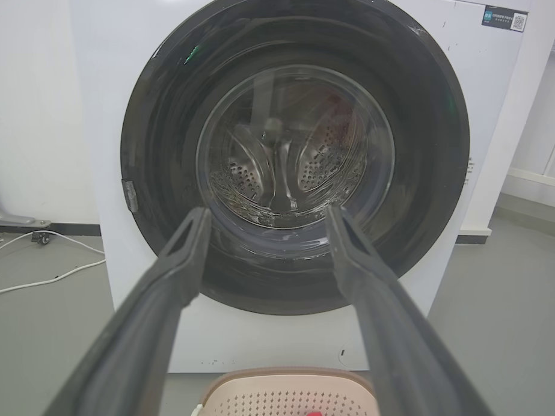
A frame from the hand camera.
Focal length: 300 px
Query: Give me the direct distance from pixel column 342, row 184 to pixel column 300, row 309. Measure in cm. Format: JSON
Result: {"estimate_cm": 22.7}
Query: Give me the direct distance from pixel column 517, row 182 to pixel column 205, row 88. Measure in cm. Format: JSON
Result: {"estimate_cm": 206.2}
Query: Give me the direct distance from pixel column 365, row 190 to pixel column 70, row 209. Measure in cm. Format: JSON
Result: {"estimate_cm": 106.1}
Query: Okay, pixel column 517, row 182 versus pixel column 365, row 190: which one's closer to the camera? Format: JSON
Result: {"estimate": "pixel column 365, row 190"}
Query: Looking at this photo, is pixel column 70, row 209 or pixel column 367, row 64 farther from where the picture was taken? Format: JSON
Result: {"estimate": "pixel column 70, row 209"}
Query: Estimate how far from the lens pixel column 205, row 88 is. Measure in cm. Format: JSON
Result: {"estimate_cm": 38.2}
